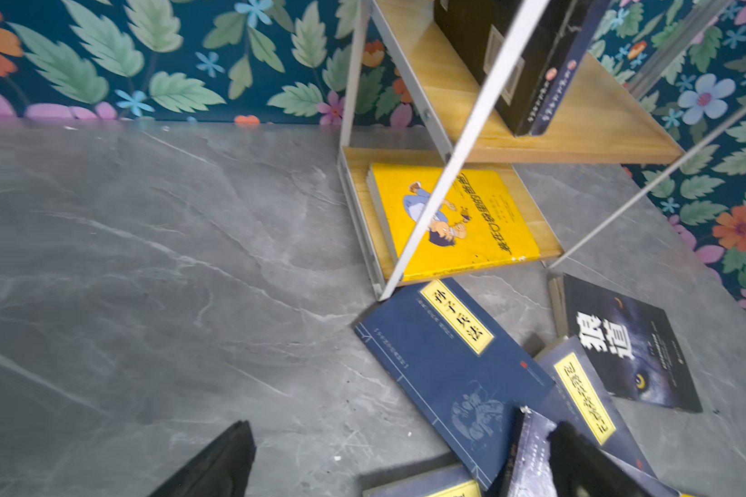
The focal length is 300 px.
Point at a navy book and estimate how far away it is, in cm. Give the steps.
Position in the image: (464, 371)
Opposite edges: (419, 408), (508, 335)
Size in pixels = sqrt((508 - 419)**2 + (408 - 335)**2) = 115 px
True size ~ 12.8 cm
Distance = focal length * true size / size in pixels = 300 * 12.8 / 115 = 33.4 cm
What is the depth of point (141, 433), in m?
0.233
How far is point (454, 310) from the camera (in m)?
0.356
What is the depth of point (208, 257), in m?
0.318
